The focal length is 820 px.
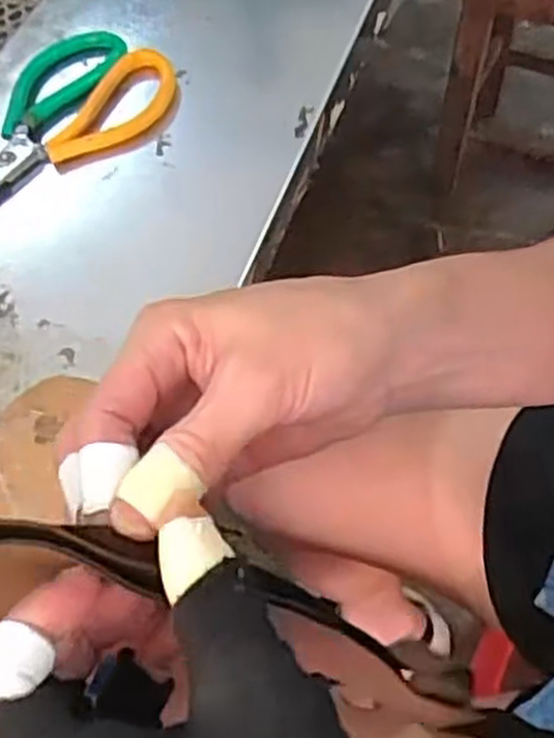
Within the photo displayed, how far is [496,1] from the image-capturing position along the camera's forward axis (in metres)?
1.003

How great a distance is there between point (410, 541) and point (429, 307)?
0.313 meters

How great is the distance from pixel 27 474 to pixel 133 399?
0.567ft

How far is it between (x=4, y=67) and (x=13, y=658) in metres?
0.449

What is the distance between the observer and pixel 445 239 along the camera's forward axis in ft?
4.310

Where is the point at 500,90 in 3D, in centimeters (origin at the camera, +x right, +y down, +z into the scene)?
(38.5, -48.0, 135.5)

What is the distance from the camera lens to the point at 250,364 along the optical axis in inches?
9.75

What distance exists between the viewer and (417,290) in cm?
28.4

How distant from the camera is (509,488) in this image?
0.555 metres

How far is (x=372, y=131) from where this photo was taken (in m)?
1.422

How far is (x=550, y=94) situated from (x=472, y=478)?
1.082 meters

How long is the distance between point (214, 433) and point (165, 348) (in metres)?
0.036

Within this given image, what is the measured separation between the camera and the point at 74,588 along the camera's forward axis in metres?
0.225

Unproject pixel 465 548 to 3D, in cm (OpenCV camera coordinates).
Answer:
(11.9, 11.0, 53.7)

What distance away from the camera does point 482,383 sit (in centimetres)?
30.8

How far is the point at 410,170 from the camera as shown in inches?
55.47

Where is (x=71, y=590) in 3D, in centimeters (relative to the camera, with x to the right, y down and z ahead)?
(-5.3, 5.6, 22.5)

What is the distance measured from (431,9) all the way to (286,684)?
1.728m
